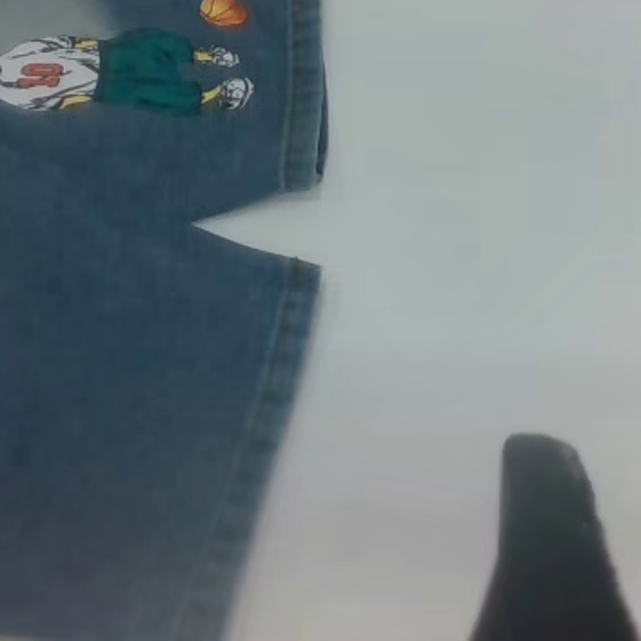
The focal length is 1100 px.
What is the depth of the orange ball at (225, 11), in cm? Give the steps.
Real size ≈ 2.7 cm
Endpoints: (200, 11), (246, 11)
Apparent size = 246 - 200 = 46 px
Distance from the camera = focal length * real size / apparent size = 1100 * 2.7 / 46 = 64.6 cm
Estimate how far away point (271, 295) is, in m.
0.529
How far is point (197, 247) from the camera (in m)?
0.536
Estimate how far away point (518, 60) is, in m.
0.636
